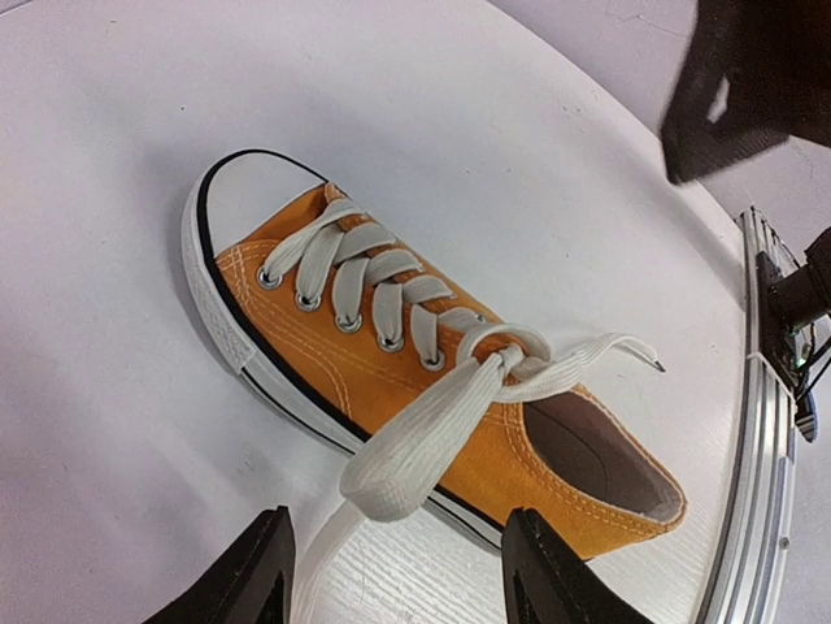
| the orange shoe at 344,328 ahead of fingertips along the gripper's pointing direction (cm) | 7.8 |
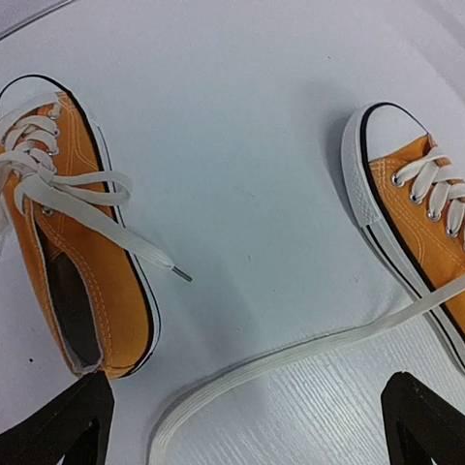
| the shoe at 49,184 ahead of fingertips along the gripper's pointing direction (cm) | 9.1 |
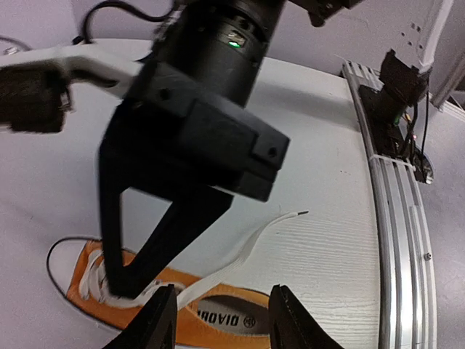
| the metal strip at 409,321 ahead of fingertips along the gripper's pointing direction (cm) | 4.5 |
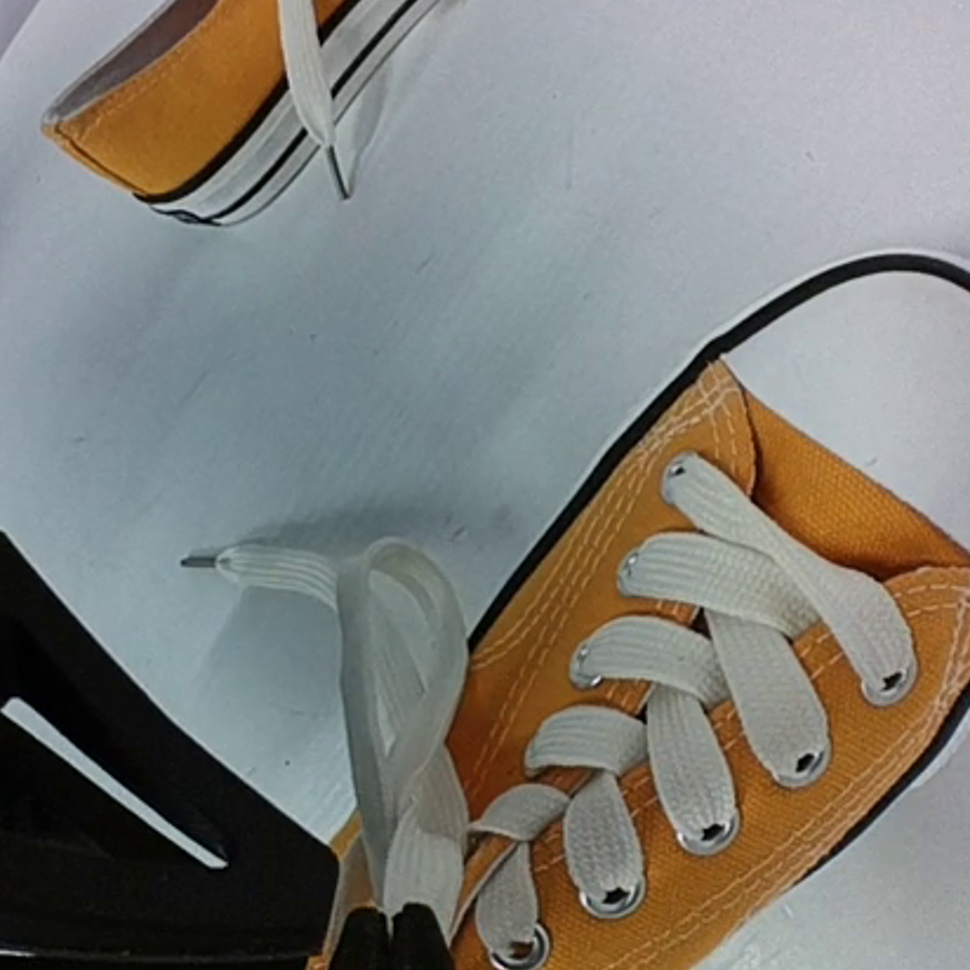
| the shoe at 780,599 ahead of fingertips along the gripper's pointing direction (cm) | 3.1 |
